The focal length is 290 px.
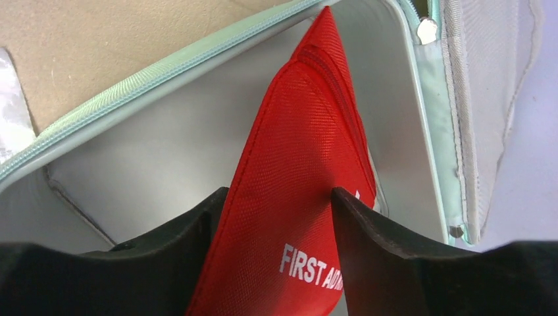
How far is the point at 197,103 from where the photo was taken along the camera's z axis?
0.192m

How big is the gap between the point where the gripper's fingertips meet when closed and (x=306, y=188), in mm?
20

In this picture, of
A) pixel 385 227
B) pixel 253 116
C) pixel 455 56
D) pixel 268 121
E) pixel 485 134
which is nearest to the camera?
pixel 385 227

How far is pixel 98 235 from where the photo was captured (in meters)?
0.194

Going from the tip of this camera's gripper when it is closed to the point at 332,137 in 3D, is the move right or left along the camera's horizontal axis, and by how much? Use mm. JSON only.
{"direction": "right", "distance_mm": 26}

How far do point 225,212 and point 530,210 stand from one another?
0.420 meters

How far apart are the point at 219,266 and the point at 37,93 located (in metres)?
0.151

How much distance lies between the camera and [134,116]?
0.587 feet

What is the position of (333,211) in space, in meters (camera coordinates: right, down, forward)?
(0.024, 0.024, 0.141)

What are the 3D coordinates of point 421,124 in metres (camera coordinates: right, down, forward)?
(0.090, -0.025, 0.186)

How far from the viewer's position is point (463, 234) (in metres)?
0.241

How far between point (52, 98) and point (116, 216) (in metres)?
0.083

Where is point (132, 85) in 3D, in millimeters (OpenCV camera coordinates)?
(-60, -31, 113)

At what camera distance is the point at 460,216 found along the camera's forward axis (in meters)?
0.230

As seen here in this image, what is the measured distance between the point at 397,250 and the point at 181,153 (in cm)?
16.6

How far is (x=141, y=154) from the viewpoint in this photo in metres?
0.188

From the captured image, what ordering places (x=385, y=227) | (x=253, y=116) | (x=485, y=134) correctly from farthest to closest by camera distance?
(x=485, y=134) → (x=253, y=116) → (x=385, y=227)

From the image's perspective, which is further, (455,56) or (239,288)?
(455,56)

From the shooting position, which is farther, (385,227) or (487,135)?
(487,135)

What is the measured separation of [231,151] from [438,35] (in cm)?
15.1

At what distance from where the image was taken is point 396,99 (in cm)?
19.2

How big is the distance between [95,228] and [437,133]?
9.46 inches

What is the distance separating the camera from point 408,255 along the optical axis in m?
0.060

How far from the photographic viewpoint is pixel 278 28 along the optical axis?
12.7 centimetres

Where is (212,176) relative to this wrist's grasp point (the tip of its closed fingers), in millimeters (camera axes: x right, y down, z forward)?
(-52, -5, 64)

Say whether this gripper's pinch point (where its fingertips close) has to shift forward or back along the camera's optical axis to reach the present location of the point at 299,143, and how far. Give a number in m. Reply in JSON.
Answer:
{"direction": "back", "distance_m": 0.023}
